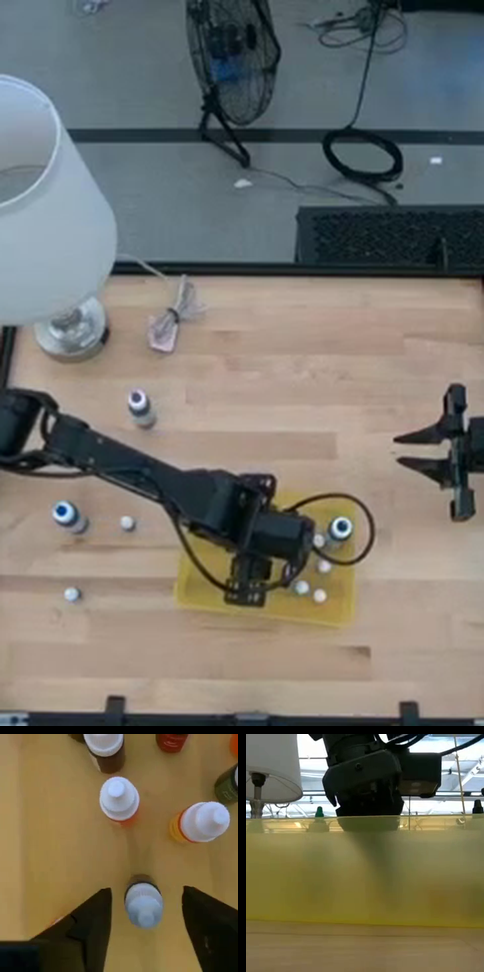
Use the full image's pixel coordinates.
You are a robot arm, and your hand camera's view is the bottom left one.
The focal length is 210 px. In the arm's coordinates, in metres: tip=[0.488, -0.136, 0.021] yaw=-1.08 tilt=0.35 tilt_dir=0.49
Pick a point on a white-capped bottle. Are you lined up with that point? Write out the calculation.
White-capped bottle: pixel (143, 904)
Spot straight below the gripper: (145, 892)
Offset right in the image: about -0.004 m
Offset up in the image: about 0.000 m
Image right, in the arm's axes = (cos(yaw), sin(yaw)) = (cos(-1.08), sin(-1.08)) = (0.471, -0.882)
Image up, in the arm's axes = (-sin(yaw), cos(yaw)) = (0.882, 0.471)
Move = offset right * image right + offset up * image up = -0.004 * (0.471, -0.882) + 0.000 * (0.882, 0.471) = (-0.002, 0.004) m
Goal = tip + move = (0.488, -0.136) + (-0.002, 0.004) = (0.486, -0.132) m
Distance to move = sqrt((-0.002)^2 + 0.004^2) = 0.004 m
Lined up (within 0.02 m)? 0.004 < 0.02, so yes
